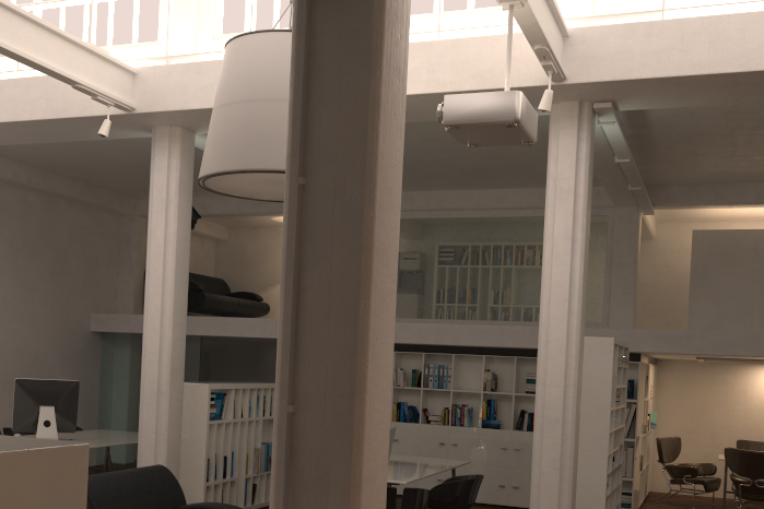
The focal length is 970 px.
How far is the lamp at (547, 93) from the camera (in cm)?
873.1
